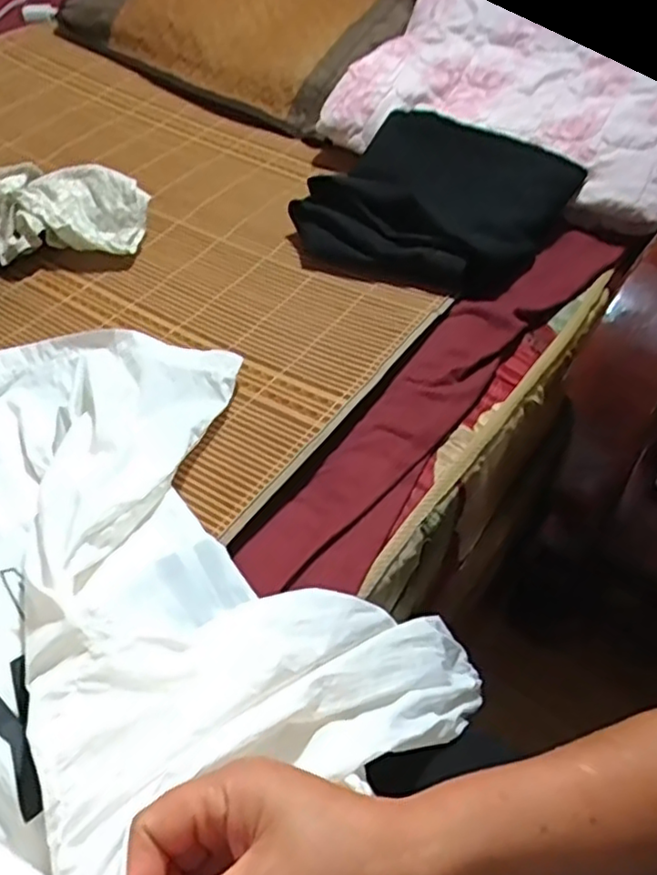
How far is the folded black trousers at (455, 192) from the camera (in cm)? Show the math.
Edge pixels: (310, 177), (540, 251)
True size ≈ 27.9 cm
Size in the image = √((540 - 310)² + (251 - 177)²) = 242 px
Focal length ≈ 670 px
Depth = focal length · true size / size in the image = 670 · 27.9 / 242 = 77.2 cm
